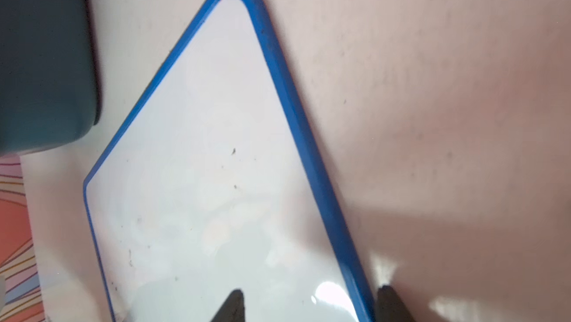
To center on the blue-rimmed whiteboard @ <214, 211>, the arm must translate left.
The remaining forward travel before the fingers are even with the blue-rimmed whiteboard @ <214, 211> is 5.8 cm.
